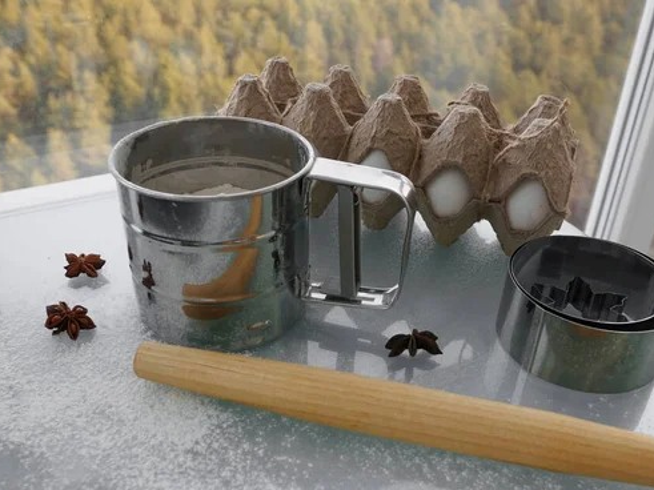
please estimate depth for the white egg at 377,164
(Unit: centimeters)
about 68.9 cm

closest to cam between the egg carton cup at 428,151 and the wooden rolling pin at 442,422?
the wooden rolling pin

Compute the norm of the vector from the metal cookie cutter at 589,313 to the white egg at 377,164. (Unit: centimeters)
about 16.1 cm

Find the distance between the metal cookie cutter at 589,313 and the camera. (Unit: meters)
about 0.654 m

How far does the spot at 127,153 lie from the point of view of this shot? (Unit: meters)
about 0.599 m

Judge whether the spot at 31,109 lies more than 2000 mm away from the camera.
no

